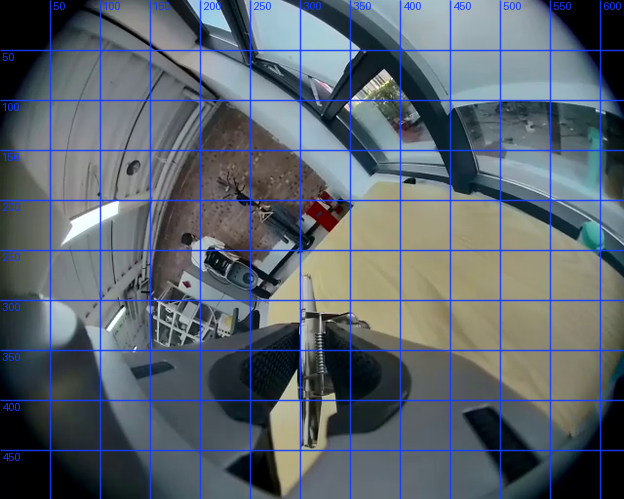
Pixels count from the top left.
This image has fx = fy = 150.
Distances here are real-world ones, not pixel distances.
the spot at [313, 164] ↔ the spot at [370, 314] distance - 6.3 feet
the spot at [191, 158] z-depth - 6.1 feet
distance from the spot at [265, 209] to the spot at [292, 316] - 6.9 feet
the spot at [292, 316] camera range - 1.4 feet
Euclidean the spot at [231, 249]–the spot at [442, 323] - 8.3 feet
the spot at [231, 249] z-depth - 7.2 feet
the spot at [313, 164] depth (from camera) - 5.6 feet
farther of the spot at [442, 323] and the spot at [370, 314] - the spot at [370, 314]
